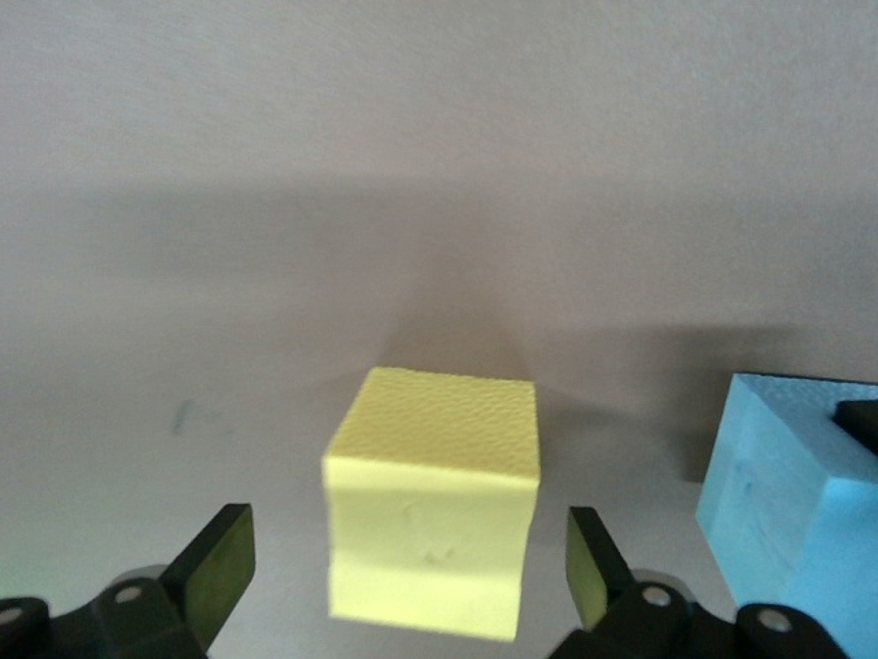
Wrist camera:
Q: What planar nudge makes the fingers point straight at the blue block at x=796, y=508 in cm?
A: 10.0 centimeters right, 2.1 centimeters up
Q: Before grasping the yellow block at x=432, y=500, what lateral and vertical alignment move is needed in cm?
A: 0.7 centimeters right, 1.8 centimeters up
